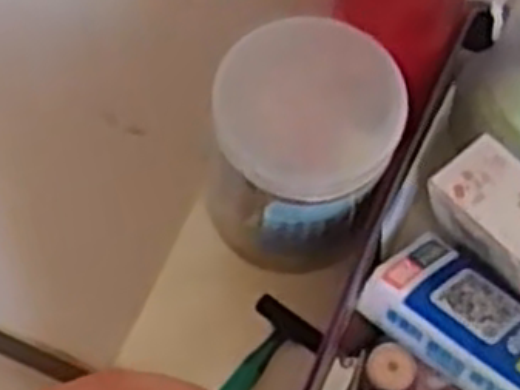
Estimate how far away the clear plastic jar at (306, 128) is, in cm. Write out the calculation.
Endpoints: (306, 15), (306, 270)
Actual size ≈ 12.0 cm
Apparent size = 270 - 15 = 255 px
Focal length ≈ 1090 px
Distance from the camera = focal length × actual size / apparent size = 1090 × 12.0 / 255 = 51.3 cm
